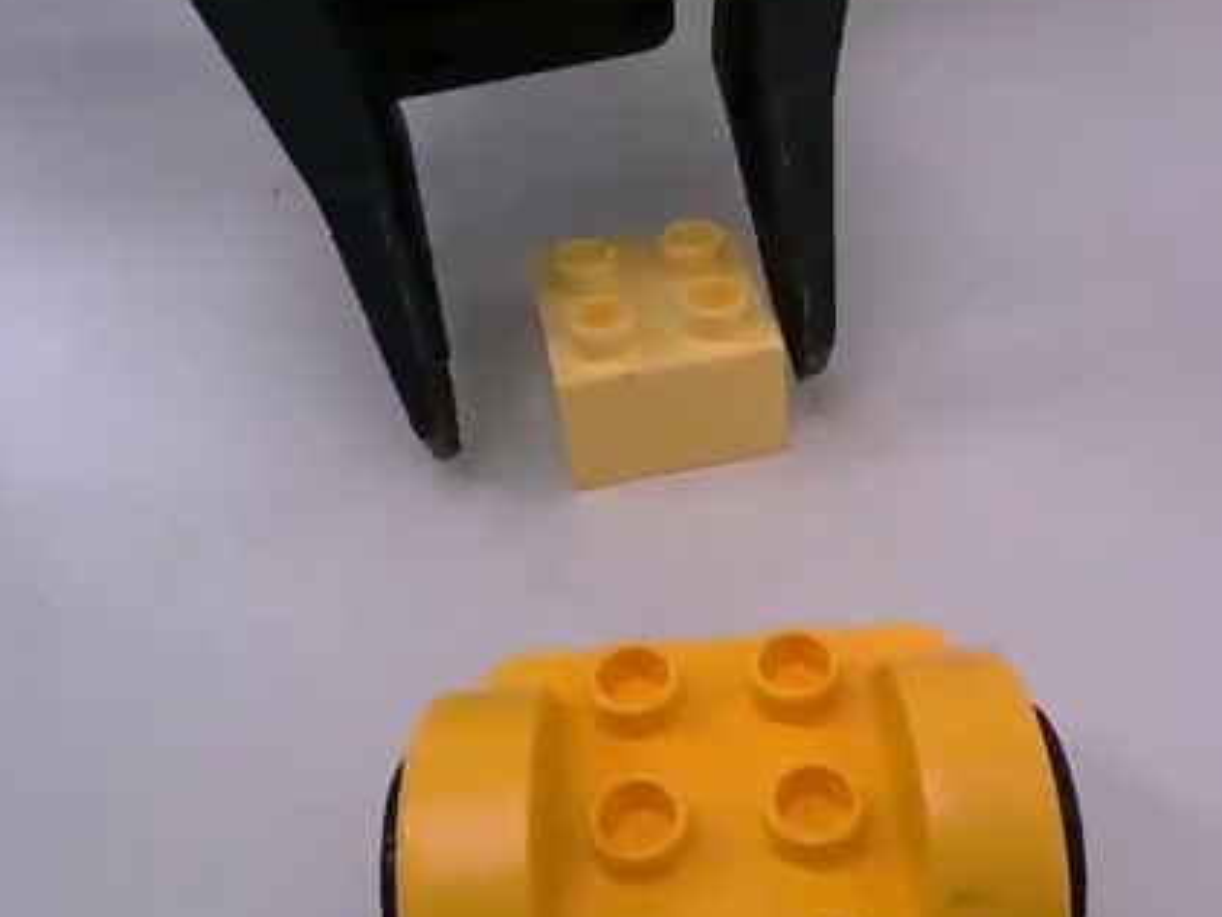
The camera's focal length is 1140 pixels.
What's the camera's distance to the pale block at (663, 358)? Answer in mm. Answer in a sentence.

In camera coordinates, the pale block at (663, 358) has a depth of 155 millimetres.

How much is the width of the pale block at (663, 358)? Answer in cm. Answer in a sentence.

For the pale block at (663, 358), the width is 3 centimetres.

